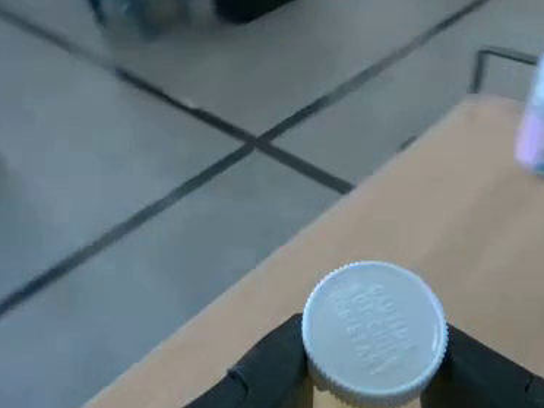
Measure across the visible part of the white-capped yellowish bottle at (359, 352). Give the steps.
Actual span: about 2.4 cm
Endpoints: (310, 362), (446, 337)
Span in pixels = sqrt((446 - 310)^2 + (362 - 337)^2) = 138 px
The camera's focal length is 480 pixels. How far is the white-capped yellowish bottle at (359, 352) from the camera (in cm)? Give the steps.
Distance from the camera = focal length * actual span / span in pixels = 480 * 2.4 / 138 = 8.3 cm
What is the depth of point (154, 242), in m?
1.687
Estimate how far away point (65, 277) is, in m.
1.608
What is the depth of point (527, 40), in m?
2.596
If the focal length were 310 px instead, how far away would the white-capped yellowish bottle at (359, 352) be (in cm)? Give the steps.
Distance from the camera = focal length * actual span / span in pixels = 310 * 2.4 / 138 = 5.4 cm
